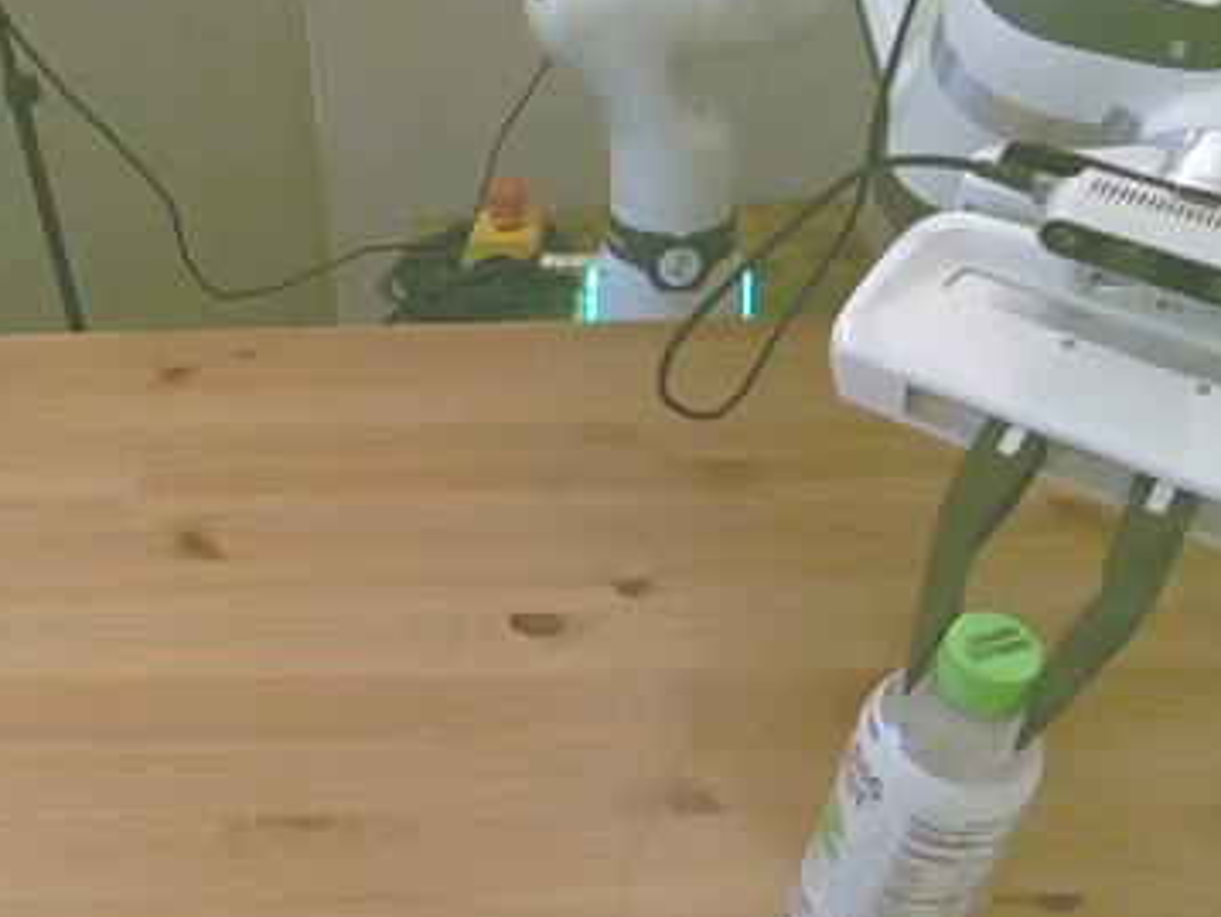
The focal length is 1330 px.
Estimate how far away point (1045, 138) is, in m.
0.53
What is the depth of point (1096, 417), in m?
0.45
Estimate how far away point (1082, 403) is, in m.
0.45
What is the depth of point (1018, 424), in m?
0.46
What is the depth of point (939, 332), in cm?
48.1
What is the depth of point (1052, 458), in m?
0.47
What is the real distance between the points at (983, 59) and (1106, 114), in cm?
5.0
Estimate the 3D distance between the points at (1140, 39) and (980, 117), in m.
0.07
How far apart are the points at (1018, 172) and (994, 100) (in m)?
0.04
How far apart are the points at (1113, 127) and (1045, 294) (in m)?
0.08
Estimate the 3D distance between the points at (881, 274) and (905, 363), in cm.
3.9
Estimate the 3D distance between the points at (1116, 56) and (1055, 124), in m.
0.04
